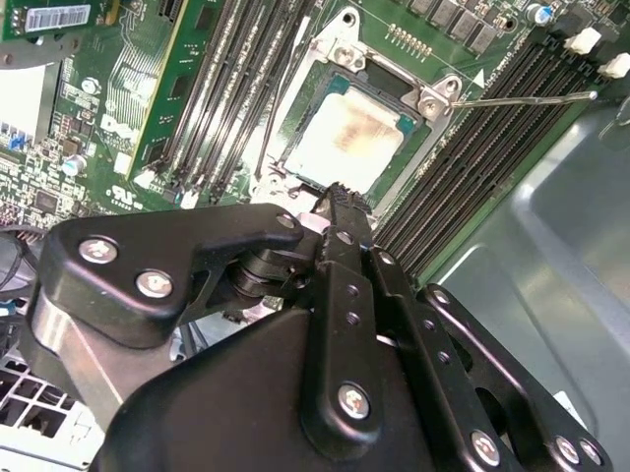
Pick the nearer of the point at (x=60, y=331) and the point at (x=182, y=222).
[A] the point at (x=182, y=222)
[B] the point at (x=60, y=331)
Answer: B
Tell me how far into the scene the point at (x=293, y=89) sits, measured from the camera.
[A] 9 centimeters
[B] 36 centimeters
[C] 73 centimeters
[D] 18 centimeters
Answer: D
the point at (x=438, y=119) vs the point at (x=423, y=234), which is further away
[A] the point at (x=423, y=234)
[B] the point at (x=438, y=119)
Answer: A
